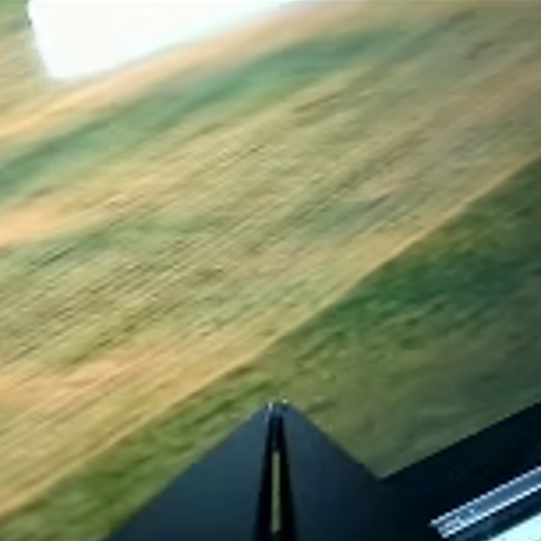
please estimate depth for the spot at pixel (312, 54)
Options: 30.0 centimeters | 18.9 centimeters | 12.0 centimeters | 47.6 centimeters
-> 47.6 centimeters
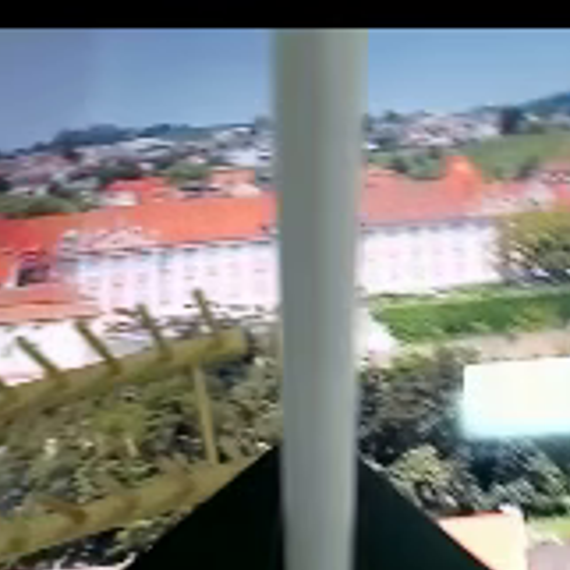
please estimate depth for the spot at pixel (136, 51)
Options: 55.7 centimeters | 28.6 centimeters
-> 55.7 centimeters
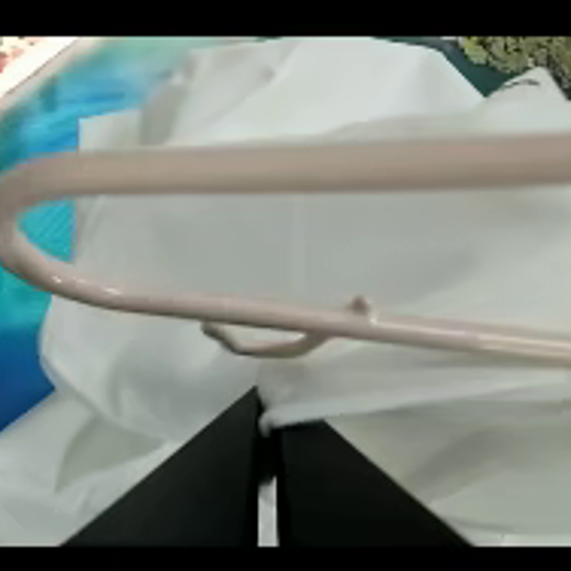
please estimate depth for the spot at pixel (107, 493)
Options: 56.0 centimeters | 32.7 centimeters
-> 32.7 centimeters
